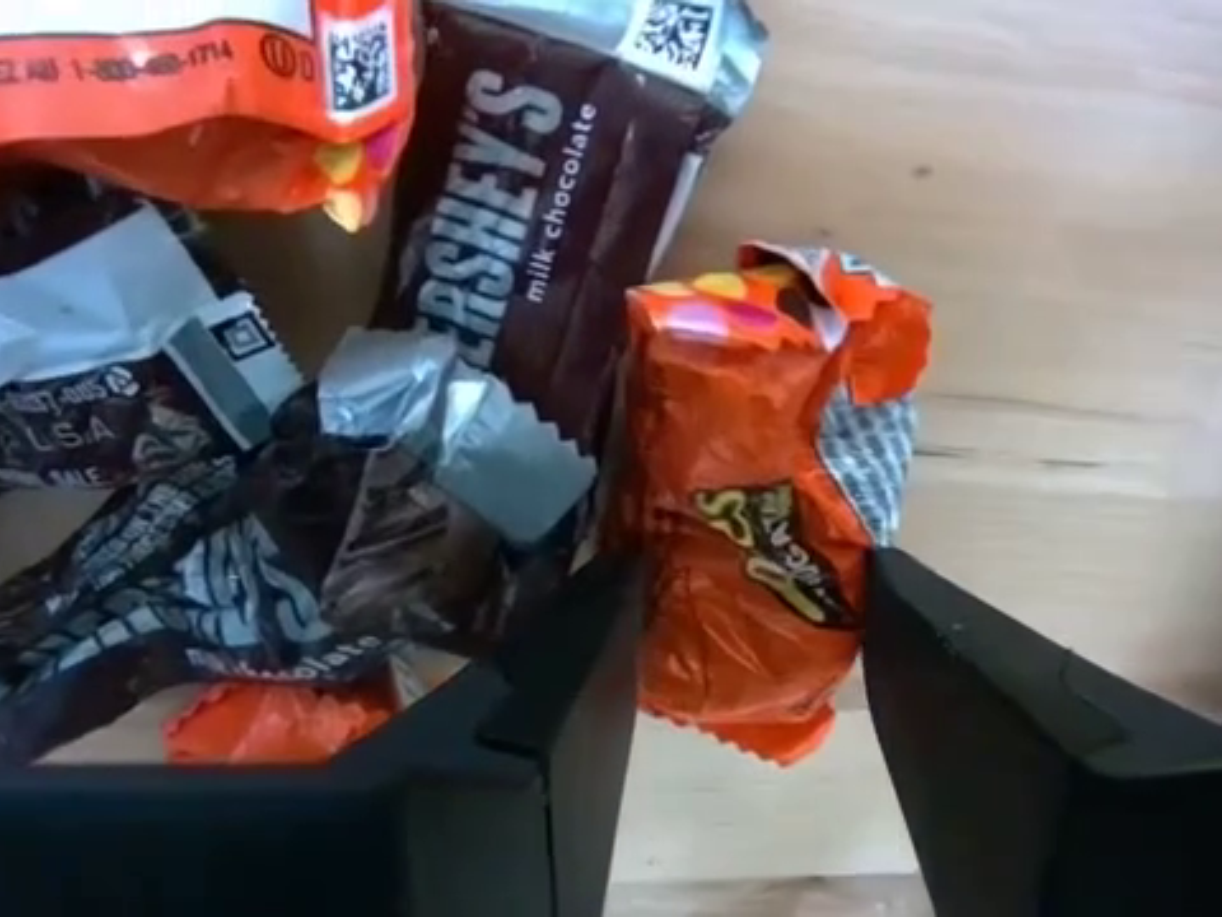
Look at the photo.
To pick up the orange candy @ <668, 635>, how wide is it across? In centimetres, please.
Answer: approximately 3.3cm
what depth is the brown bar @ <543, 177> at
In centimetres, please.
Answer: approximately 7.5cm
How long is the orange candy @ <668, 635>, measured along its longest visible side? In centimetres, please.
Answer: approximately 5.9cm
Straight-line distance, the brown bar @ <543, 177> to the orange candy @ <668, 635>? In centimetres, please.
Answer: approximately 5.3cm
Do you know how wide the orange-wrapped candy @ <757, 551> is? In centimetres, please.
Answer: approximately 3.3cm
